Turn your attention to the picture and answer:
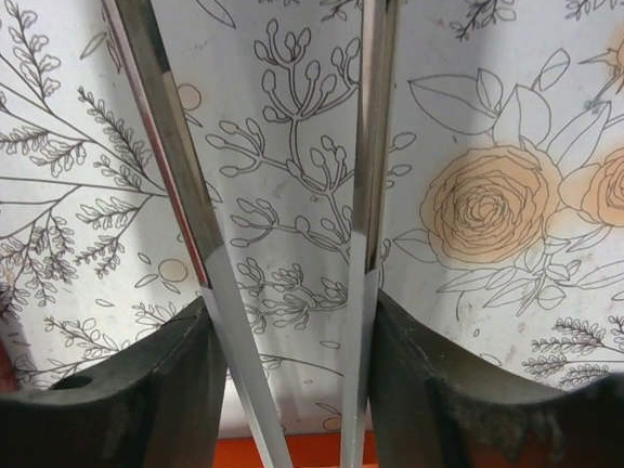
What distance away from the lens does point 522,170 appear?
132mm

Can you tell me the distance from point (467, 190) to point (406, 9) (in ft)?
0.170

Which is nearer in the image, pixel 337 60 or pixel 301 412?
pixel 337 60

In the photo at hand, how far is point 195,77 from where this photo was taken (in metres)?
0.117

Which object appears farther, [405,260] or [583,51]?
[405,260]

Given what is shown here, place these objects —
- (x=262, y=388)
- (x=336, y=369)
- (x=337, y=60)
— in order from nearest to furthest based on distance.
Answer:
(x=337, y=60), (x=262, y=388), (x=336, y=369)

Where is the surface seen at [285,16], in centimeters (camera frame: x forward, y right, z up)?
(11.1, -0.6, 5.2)

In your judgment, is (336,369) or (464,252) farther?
(336,369)

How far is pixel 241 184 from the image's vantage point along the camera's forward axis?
0.132 metres

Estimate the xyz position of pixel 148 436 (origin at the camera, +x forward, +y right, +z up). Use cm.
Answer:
(6.8, -2.4, -3.0)

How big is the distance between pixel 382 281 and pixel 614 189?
2.81 inches

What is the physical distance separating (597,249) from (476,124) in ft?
0.195

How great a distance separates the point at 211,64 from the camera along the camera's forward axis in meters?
0.116

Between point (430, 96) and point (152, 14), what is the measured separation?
7.0 cm

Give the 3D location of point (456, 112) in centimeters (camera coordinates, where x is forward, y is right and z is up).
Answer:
(12.4, 3.8, 3.2)

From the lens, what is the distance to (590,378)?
174 millimetres

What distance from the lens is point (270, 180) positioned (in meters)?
0.132

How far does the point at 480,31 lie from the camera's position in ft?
0.374

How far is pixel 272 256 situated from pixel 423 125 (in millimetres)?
58

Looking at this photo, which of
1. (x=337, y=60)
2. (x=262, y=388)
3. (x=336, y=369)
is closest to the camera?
(x=337, y=60)

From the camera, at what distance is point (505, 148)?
0.129 metres

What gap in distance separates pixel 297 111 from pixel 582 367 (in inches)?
5.46

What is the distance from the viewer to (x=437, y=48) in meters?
0.115
